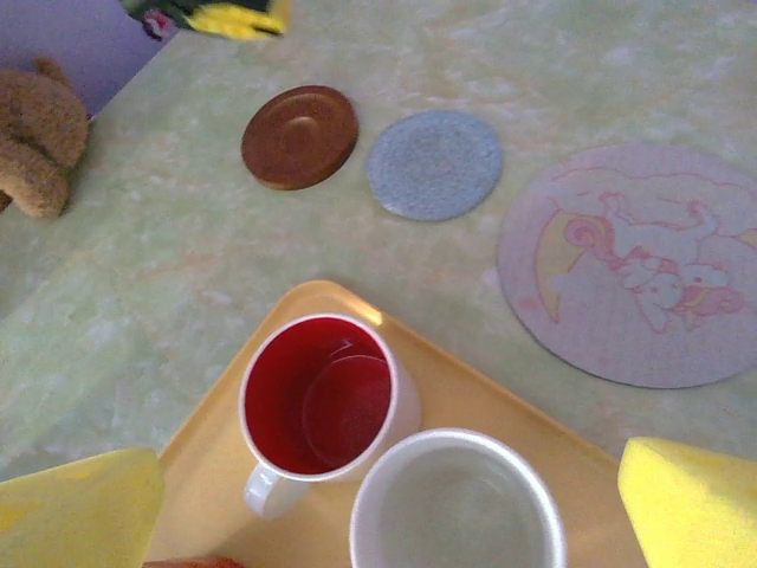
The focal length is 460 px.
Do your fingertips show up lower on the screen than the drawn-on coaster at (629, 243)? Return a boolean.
True.
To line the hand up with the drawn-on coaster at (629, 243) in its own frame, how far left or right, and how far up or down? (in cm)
16.4 centimetres to the right / 3.1 centimetres down.
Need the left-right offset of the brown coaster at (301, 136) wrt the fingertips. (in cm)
7.4 centimetres to the left.
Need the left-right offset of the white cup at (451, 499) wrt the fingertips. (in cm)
3.8 centimetres to the right.
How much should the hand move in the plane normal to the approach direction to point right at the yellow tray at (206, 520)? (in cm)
11.7 centimetres to the left / 19.3 centimetres down.
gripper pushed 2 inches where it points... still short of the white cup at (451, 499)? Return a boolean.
True
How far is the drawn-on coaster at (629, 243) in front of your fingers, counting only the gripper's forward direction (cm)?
Around 22.1 centimetres.
